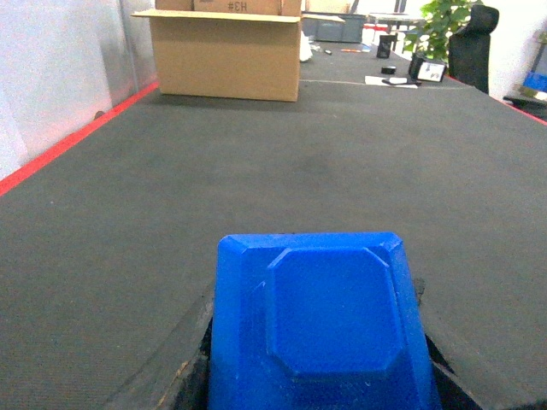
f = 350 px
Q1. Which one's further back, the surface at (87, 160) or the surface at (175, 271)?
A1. surface at (87, 160)

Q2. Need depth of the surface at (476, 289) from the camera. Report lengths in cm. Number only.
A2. 43.0

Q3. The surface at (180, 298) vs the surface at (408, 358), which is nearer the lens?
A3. surface at (408, 358)

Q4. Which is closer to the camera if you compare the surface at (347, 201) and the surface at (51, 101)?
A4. surface at (347, 201)

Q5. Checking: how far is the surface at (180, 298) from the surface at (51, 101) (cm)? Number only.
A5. 65.2

